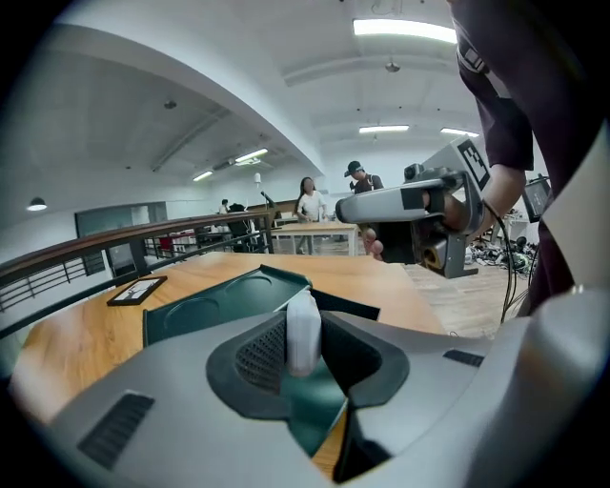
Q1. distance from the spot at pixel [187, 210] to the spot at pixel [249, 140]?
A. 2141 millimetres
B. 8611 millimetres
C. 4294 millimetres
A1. C

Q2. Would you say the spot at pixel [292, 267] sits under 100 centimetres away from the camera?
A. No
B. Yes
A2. B

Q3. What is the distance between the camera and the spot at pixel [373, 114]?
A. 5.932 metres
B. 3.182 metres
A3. B

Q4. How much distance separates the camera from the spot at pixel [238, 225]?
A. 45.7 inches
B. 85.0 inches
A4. B

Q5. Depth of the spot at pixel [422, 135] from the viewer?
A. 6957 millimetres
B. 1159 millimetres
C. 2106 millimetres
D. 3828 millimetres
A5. D

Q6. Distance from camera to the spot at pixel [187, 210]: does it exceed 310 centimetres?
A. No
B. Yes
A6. B

